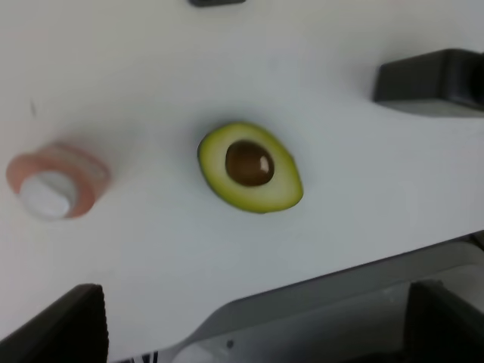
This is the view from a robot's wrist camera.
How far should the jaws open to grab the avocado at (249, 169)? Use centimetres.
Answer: About 6.2 centimetres across.
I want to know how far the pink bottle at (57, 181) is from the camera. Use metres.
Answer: Close to 0.288 metres.
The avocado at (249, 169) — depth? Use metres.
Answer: It's roughly 0.324 metres from the lens.
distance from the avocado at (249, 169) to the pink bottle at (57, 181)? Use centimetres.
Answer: roughly 12.5 centimetres
